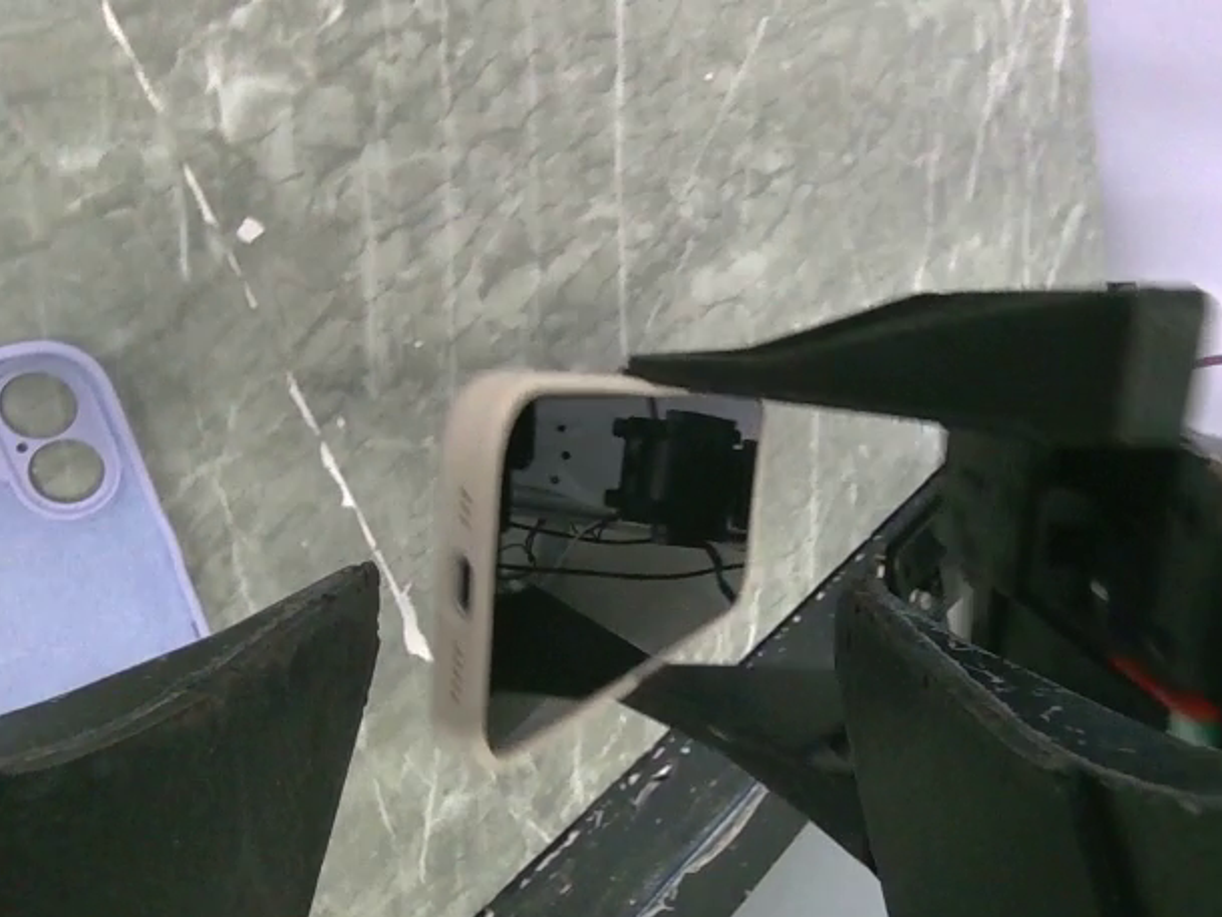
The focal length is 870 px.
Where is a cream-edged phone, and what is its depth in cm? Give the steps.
Pixel: (594, 542)
Opposite edges: (575, 719), (608, 378)
Size in pixels = √((608 - 575)² + (719 - 378)²) = 343 px
True size ≈ 8.2 cm
Depth = focal length × true size / size in pixels = 870 × 8.2 / 343 = 20.8 cm
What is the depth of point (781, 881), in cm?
45.8
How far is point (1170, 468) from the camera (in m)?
0.14
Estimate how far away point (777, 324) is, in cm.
40.5
